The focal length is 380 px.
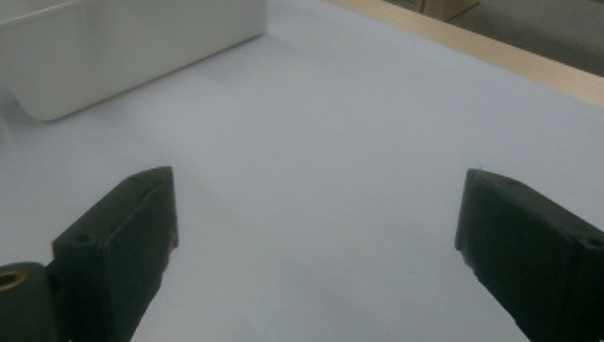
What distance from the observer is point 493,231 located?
0.085m

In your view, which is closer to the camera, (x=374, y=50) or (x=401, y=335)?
(x=401, y=335)

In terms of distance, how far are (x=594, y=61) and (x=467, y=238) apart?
2.099 m

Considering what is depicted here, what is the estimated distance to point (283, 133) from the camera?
0.311m

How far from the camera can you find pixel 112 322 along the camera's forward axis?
0.065 m

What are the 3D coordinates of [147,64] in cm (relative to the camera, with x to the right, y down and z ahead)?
(-14.7, -10.2, 34.5)

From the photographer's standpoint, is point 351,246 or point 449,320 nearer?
point 449,320

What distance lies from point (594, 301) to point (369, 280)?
0.525 ft

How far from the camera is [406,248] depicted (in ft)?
0.778

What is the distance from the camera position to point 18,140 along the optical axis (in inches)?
11.84

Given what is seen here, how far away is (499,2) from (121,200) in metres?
2.579

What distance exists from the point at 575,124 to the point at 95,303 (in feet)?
1.200

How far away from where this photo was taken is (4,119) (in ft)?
1.047

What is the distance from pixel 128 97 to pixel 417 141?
264mm

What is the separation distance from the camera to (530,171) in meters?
0.280

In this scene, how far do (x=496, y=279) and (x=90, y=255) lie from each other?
0.271ft

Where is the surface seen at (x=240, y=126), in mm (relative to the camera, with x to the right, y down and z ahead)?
(-53, -38, 317)

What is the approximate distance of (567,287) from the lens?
0.223 feet

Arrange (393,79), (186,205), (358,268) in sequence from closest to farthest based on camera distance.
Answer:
(358,268), (186,205), (393,79)

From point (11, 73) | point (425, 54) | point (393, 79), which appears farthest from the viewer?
point (425, 54)

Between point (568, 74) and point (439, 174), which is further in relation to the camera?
point (568, 74)

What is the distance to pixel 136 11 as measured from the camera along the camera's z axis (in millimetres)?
313

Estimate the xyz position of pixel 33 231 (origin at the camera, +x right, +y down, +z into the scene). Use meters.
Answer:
(-0.179, 0.040, 0.241)
